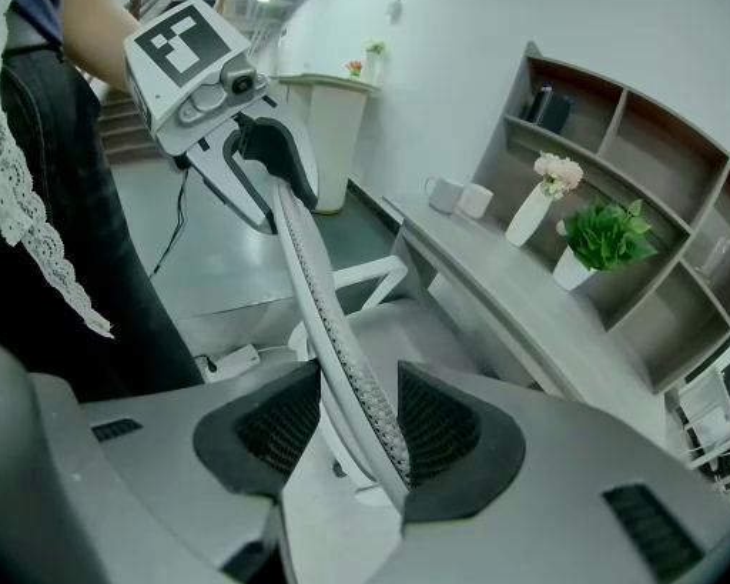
### How far is the backrest located at (x=320, y=299) from where the picture was taken? Roughly is fine.
13 cm

### Is point (x=488, y=169) in excess of 20 cm from the lens? (yes/no)
yes

### Which is closest to the camera between point (x=555, y=217) and point (x=455, y=124)?
point (x=555, y=217)

### Identify whichever of point (x=471, y=167) and point (x=290, y=176) lies farther from the camera.
point (x=471, y=167)

### So is point (x=471, y=330) further from the camera than 200 cm, would you say? (yes/no)
no

### If I'm looking through this camera, how far away is point (x=476, y=156)? Roughly is fine.
71 cm

